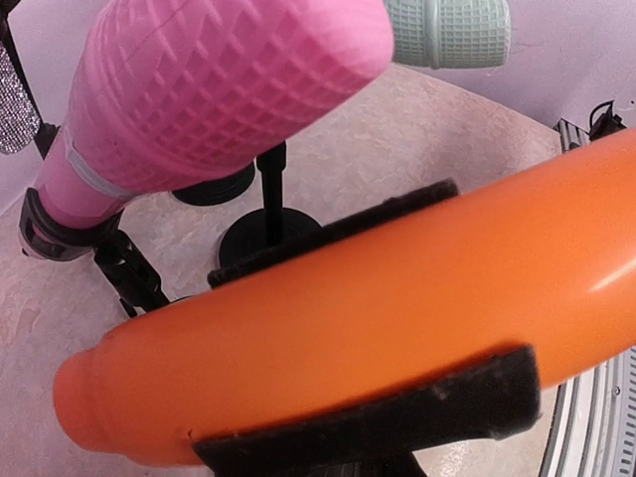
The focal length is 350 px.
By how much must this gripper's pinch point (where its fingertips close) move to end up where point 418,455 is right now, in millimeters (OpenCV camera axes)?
(79, 124, 145)

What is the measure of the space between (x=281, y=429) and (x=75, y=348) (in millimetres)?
320

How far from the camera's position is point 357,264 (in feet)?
0.18

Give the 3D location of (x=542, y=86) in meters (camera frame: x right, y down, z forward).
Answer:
(0.492, -0.335, 0.616)

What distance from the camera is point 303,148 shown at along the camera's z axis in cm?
46.5

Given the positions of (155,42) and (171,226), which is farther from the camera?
(171,226)

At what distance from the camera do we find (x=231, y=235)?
348mm

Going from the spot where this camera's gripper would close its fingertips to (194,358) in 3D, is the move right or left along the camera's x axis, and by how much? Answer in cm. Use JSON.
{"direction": "left", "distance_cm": 2.3}

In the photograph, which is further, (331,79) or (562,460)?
(562,460)

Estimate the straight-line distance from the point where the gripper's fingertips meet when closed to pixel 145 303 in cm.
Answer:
12.4

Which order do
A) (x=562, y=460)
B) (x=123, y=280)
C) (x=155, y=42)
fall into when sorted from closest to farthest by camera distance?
(x=155, y=42)
(x=123, y=280)
(x=562, y=460)

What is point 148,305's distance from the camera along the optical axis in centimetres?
17.3

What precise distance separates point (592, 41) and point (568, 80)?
112 millimetres

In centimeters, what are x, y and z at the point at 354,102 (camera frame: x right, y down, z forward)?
(5.9, -22.8, 55.6)

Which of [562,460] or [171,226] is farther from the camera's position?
[171,226]

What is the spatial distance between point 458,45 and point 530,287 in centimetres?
13.4

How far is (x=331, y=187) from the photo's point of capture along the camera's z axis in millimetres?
420

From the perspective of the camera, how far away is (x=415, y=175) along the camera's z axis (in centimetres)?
45.0

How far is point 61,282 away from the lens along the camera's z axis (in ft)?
1.01

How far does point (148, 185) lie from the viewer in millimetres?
64

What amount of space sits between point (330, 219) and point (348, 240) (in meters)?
0.33

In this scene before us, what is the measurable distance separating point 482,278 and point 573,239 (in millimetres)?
17

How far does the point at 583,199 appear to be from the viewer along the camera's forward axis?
0.05 m

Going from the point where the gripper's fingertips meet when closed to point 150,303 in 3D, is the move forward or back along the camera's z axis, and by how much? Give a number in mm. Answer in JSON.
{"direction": "forward", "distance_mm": 79}

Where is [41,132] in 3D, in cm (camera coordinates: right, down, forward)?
(-22.7, -8.7, 21.5)

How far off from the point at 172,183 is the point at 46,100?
1.693 feet

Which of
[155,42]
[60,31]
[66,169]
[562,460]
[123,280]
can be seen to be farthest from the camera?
[60,31]
